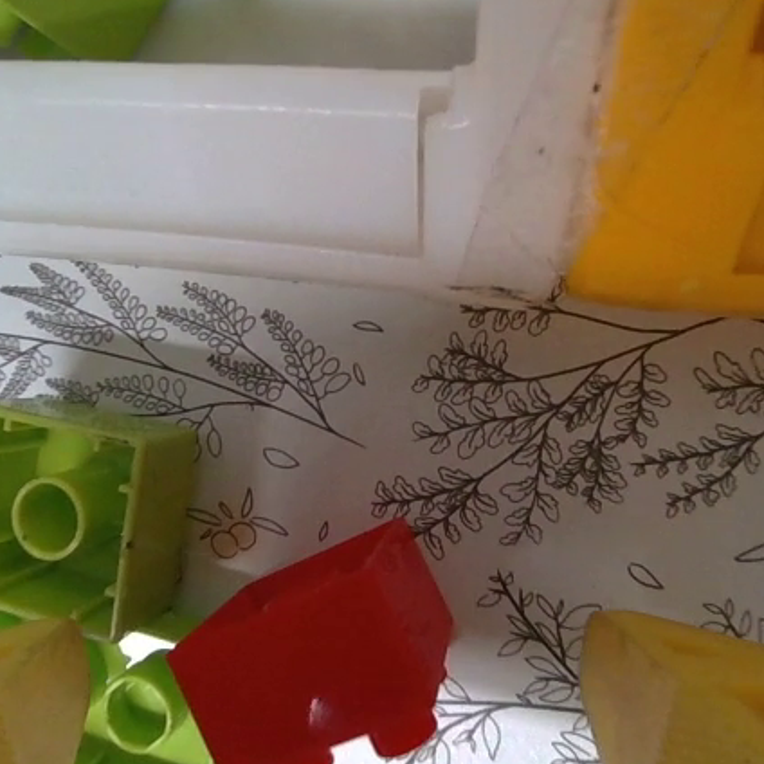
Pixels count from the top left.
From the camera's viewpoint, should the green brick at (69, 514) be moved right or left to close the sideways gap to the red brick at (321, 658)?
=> right
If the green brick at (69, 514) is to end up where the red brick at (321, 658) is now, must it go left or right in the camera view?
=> right
